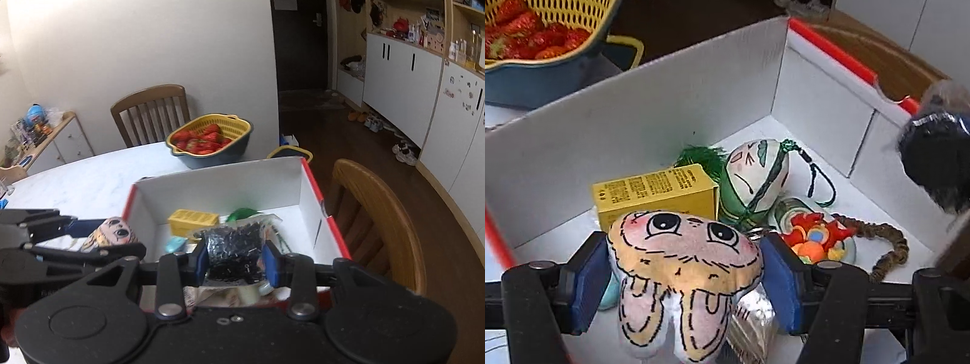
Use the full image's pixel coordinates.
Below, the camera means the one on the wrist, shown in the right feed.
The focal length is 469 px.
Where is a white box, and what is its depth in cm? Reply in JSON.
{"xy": [628, 120], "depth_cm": 32.3}
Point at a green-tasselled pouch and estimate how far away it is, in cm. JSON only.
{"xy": [756, 174], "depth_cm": 31.3}
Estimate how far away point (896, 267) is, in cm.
31.6
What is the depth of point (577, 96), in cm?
28.3
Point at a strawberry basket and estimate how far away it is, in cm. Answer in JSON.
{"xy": [528, 33], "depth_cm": 43.1}
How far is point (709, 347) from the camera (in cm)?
11.6
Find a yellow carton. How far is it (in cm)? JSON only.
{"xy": [653, 198], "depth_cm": 26.5}
